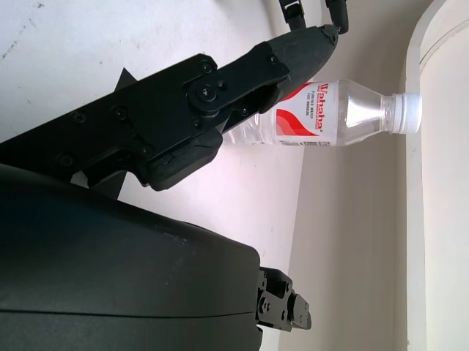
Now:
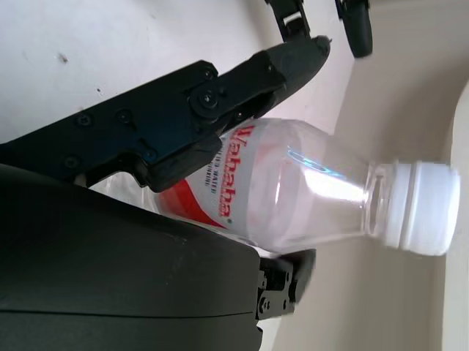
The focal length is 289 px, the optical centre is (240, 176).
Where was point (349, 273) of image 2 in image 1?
[338, 201]
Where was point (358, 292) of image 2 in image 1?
[346, 213]
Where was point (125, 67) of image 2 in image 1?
[222, 64]
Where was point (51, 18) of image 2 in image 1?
[202, 44]
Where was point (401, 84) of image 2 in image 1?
[363, 45]
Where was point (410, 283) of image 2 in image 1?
[382, 201]
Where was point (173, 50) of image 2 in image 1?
[238, 48]
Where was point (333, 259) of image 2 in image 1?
[325, 192]
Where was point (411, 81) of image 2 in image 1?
[371, 41]
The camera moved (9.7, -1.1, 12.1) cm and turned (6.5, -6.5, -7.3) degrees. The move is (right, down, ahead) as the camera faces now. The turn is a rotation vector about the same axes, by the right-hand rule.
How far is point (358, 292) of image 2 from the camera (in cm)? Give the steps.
Same point in image 1: (346, 213)
Lens distortion: small
With the camera's turn undone = (346, 213) rotated by (-6.5, 6.5, 7.3) degrees = (380, 266)
Disparity in y = 266 - 292 = -26 px
Pixels from centre = 266 - 176 = 90 px
Depth = (focal length · move down - pixels from centre · move ahead) / disparity = (289 · (-1.1) - 90 · 12.1) / (-26) = (-317.9 - 1089) / (-26) = -1406.9 / (-26) = 54.1 cm
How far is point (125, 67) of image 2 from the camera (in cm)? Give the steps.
Same point in image 1: (222, 64)
Lens distortion: small
With the camera's turn undone = (222, 64) rotated by (-6.5, 6.5, 7.3) degrees = (267, 101)
Disparity in x = 267 - 125 = 142 px
Pixels from centre = 267 - 240 = 27 px
Depth = (focal length · move right - pixels from centre · move ahead) / disparity = (289 · 9.7 - 27 · 12.1) / 142 = (2803.3 - 326.7) / 142 = 2476.6 / 142 = 17.4 cm
